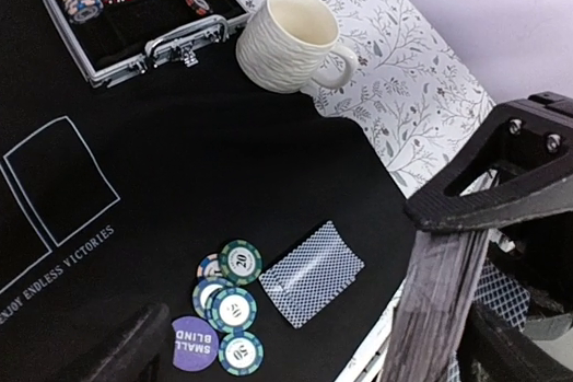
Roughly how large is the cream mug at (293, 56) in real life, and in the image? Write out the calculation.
True size ≈ 11.3 cm
Edges: (269, 88), (329, 10)
Size in the image = √((329 - 269)² + (88 - 10)²) = 98 px
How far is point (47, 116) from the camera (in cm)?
28.0
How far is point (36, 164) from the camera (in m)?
0.259
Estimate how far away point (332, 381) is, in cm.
30.1
